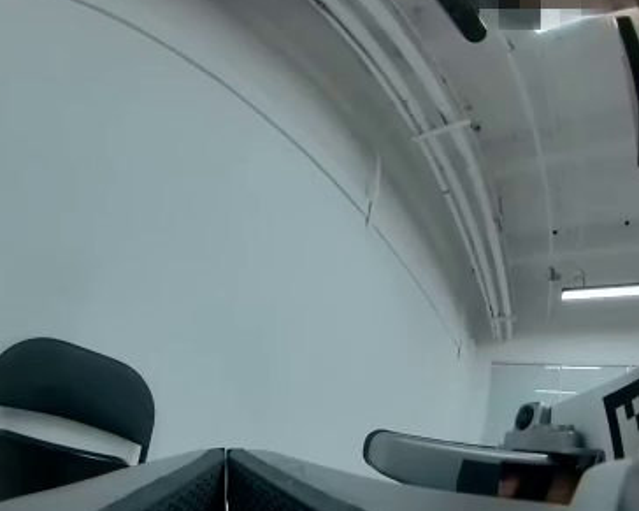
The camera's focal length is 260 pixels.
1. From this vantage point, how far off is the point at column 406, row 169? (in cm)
approximately 249.9 cm
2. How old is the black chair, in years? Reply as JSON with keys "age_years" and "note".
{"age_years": null, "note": "The chair's age can't be told from a photo."}
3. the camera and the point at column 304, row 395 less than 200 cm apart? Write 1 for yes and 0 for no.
1
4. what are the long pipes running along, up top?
They run along the ceiling, next to the top of the white wall.
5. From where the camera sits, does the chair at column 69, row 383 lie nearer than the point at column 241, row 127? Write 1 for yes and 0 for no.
1
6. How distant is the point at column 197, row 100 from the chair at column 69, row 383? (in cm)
approximately 105.8 cm
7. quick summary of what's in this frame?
A tilted wide-angle view of a plain white-walled room with pipes along the ceiling, a lit strip light, a dark seat at lower left and some grey and black equipment along the bottom edge.
